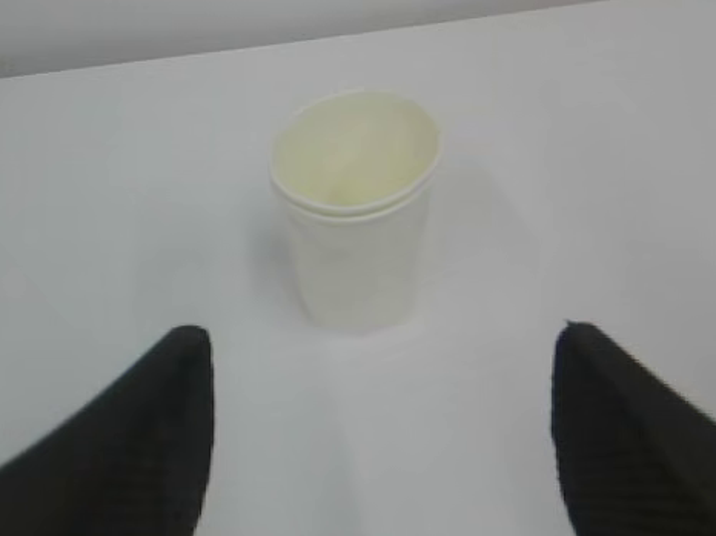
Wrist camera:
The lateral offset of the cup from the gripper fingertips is 0.01 meters left.
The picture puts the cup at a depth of 0.33 meters.
